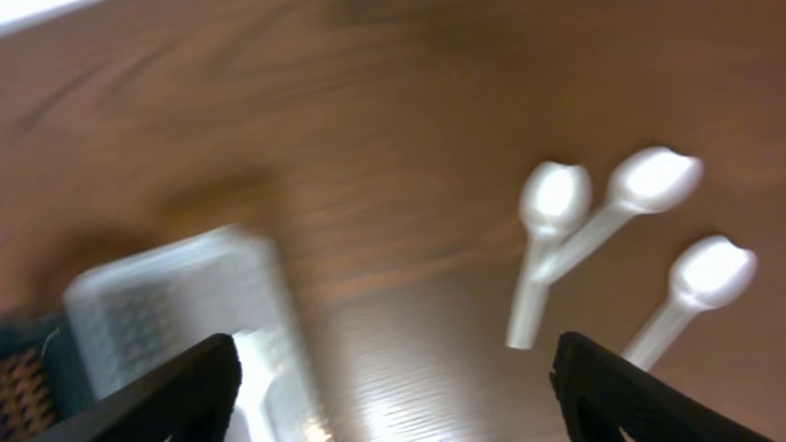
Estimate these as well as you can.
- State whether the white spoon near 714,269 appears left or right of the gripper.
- right
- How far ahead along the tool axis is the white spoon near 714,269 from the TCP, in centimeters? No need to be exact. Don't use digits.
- twenty-three centimetres
